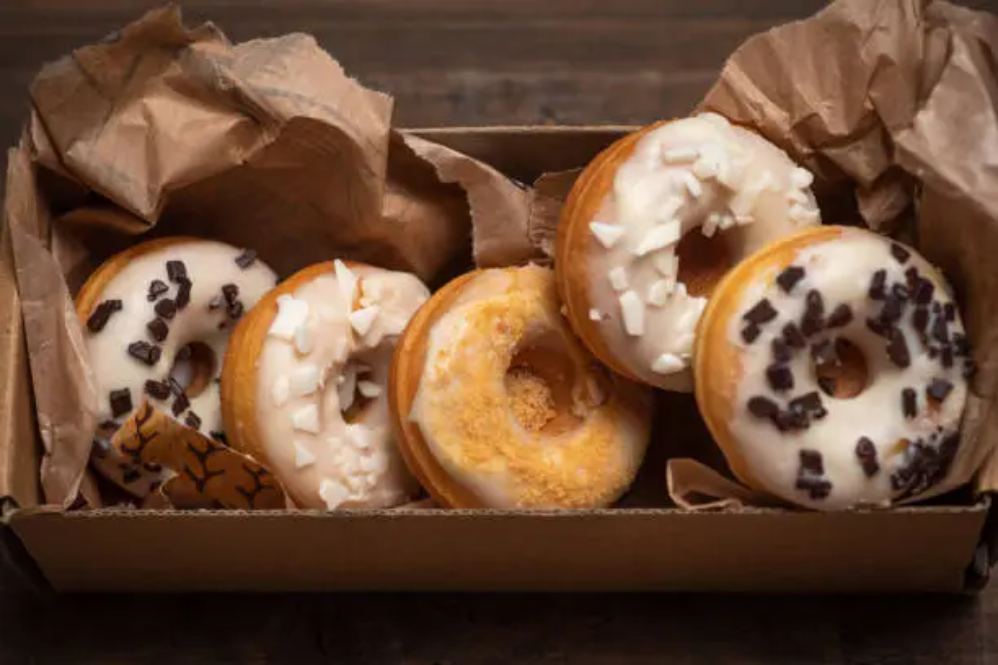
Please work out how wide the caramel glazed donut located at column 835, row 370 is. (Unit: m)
About 0.080 m, judging by the image.
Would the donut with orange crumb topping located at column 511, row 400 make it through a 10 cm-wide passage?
Yes
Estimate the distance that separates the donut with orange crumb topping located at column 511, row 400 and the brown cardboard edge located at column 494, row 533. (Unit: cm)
~5.4 cm
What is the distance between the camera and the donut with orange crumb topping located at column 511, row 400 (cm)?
64.1 cm.
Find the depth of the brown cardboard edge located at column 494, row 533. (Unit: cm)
60.2 cm.
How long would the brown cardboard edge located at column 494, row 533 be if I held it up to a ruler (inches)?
It measures roughly 10.6 in.
